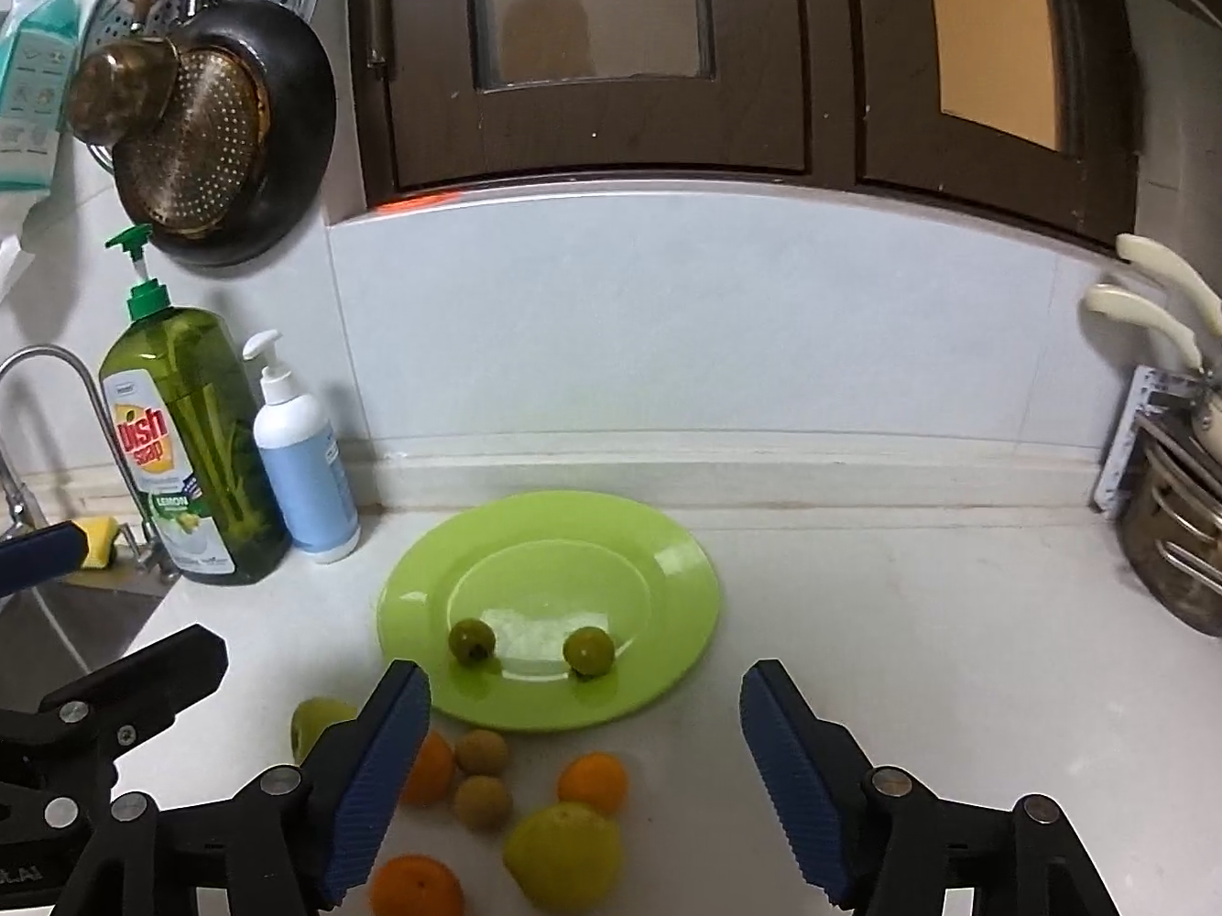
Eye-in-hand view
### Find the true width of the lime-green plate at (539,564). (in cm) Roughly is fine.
It's about 22 centimeters across.

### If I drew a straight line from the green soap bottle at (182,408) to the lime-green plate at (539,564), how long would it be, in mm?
283 millimeters or so.

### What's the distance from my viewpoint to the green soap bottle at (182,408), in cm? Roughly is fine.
I'd say 31 centimeters.

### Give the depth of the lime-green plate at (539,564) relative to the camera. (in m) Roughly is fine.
0.40 meters, roughly.

